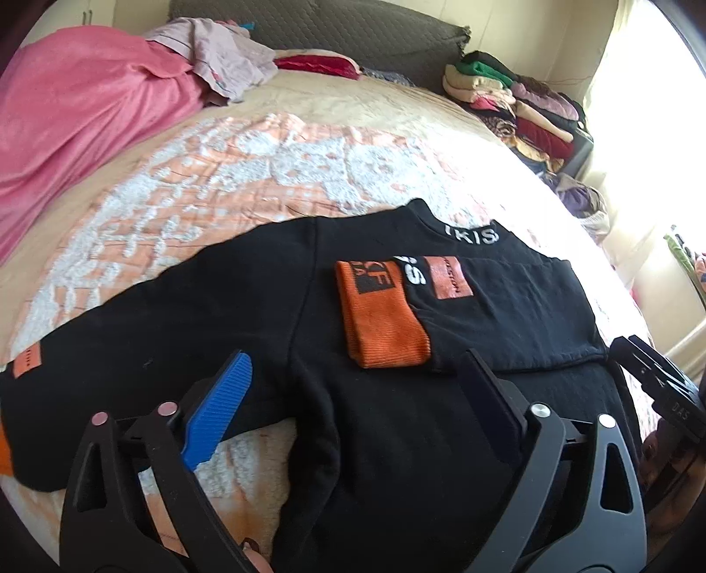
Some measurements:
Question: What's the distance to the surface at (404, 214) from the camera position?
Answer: 27.4 cm.

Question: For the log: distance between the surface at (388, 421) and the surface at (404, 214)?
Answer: 20.3 cm.

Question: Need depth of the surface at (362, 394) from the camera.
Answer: 14.8 cm.

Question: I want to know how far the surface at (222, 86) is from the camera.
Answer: 48.7 cm.

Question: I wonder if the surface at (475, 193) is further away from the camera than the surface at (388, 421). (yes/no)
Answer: Yes.

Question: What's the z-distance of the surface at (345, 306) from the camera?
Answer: 19.5 cm.

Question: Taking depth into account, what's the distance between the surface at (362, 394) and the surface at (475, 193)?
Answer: 41.3 cm.

